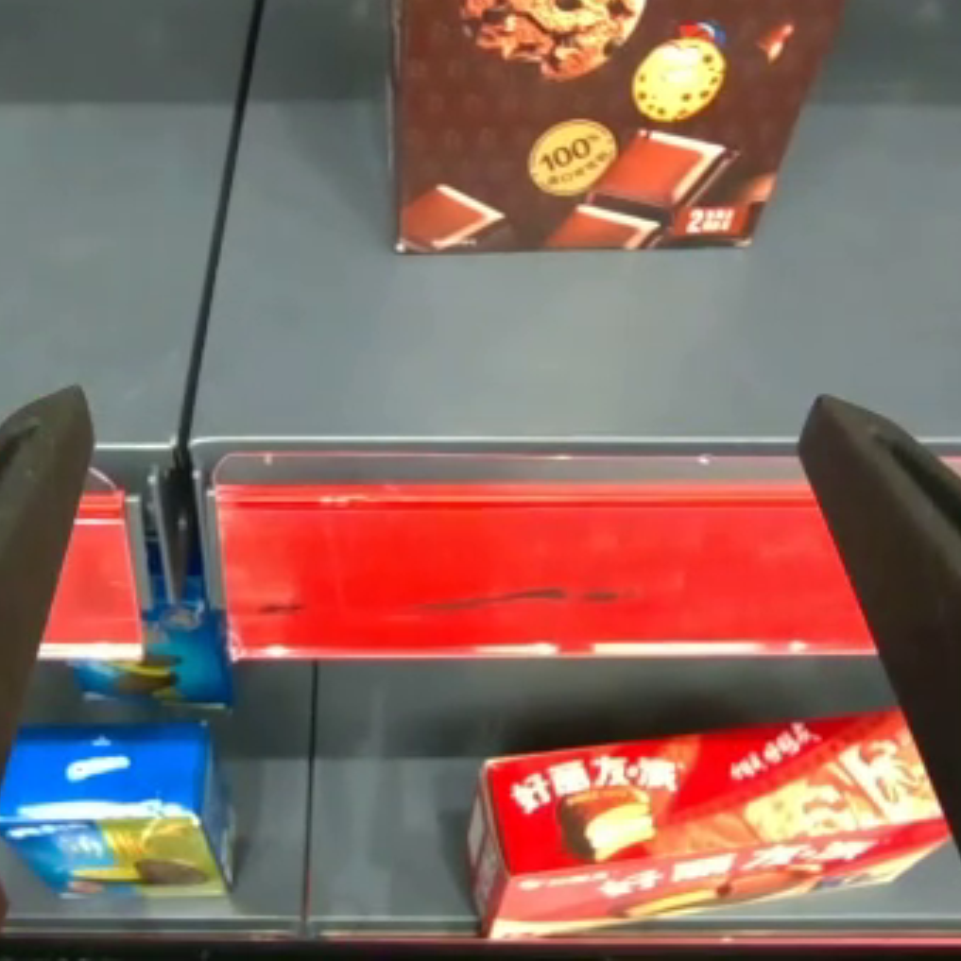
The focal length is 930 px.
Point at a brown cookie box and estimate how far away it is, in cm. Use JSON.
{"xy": [608, 58], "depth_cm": 19.6}
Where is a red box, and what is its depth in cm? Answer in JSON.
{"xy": [633, 832], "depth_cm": 43.8}
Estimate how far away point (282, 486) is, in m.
0.19
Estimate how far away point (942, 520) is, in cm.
9.8
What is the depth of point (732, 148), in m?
0.21
